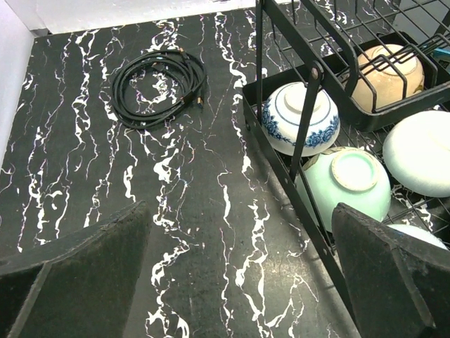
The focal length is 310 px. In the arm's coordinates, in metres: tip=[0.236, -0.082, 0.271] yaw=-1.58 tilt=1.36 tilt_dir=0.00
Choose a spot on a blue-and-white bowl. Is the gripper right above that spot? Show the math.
Blue-and-white bowl: pixel (283, 105)
Going straight down, the gripper lands at: (251, 283)
Offset right in the picture ≈ 0.045 m
Offset up in the picture ≈ 0.214 m
Picture right, in the arm's axes = (cos(yaw), sin(yaw)) = (cos(-1.58), sin(-1.58)) = (-0.009, -1.000)
Picture up, in the arm's axes = (-sin(yaw), cos(yaw)) = (1.000, -0.009)
Move = offset right × picture right + offset up × picture up = 0.045 × (-0.009, -1.000) + 0.214 × (1.000, -0.009) = (0.214, -0.047) m
New position = tip + move = (0.236, -0.082) + (0.214, -0.047) = (0.450, -0.129) m
Length of the move = √(0.214² + (-0.047)²) = 0.219 m
Lined up (within 0.02 m)? 0.219 ≥ 0.02, so no
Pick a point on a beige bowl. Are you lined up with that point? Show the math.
Beige bowl: pixel (384, 79)
Going straight down, the gripper lands at: (251, 283)
Offset right in the picture ≈ 0.182 m
Offset up in the picture ≈ 0.247 m
Picture right, in the arm's axes = (cos(yaw), sin(yaw)) = (cos(-1.58), sin(-1.58)) = (-0.009, -1.000)
Picture up, in the arm's axes = (-sin(yaw), cos(yaw)) = (1.000, -0.009)
Move = offset right × picture right + offset up × picture up = 0.182 × (-0.009, -1.000) + 0.247 × (1.000, -0.009) = (0.245, -0.184) m
New position = tip + move = (0.236, -0.082) + (0.245, -0.184) = (0.481, -0.266) m
Length of the move = √(0.245² + (-0.184)²) = 0.306 m
Lined up (within 0.02 m)? 0.306 ≥ 0.02, so no
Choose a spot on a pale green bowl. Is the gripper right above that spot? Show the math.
Pale green bowl: pixel (344, 172)
Going straight down, the gripper lands at: (251, 283)
Offset right in the picture ≈ 0.109 m
Offset up in the picture ≈ 0.107 m
Picture right, in the arm's axes = (cos(yaw), sin(yaw)) = (cos(-1.58), sin(-1.58)) = (-0.009, -1.000)
Picture up, in the arm's axes = (-sin(yaw), cos(yaw)) = (1.000, -0.009)
Move = offset right × picture right + offset up × picture up = 0.109 × (-0.009, -1.000) + 0.107 × (1.000, -0.009) = (0.106, -0.110) m
New position = tip + move = (0.236, -0.082) + (0.106, -0.110) = (0.342, -0.192) m
Length of the move = √(0.106² + (-0.110)²) = 0.153 m
Lined up (within 0.02 m)? 0.153 ≥ 0.02, so no
